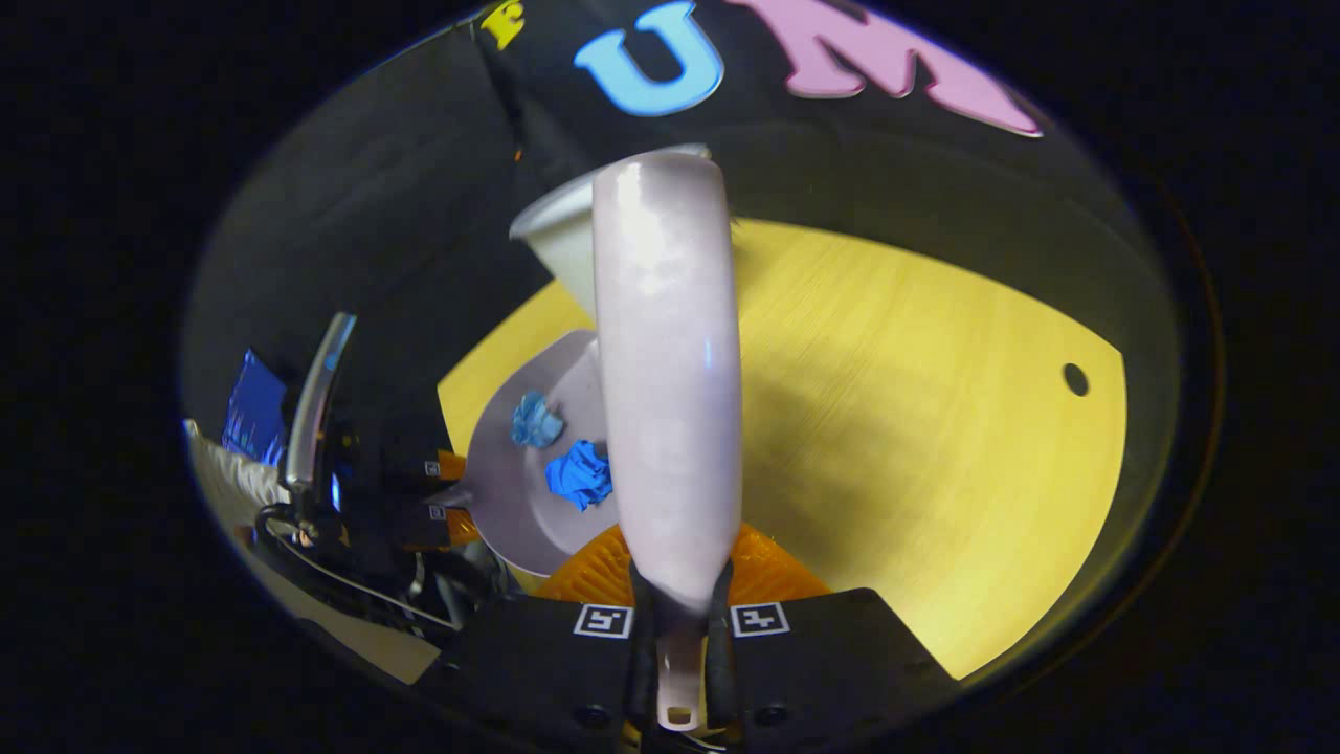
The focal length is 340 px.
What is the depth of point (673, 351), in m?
0.088
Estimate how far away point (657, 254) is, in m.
0.085
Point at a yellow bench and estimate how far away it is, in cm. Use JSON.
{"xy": [921, 419], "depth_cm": 27.5}
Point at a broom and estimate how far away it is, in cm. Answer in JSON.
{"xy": [670, 387], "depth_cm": 8.9}
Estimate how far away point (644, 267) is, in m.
0.086
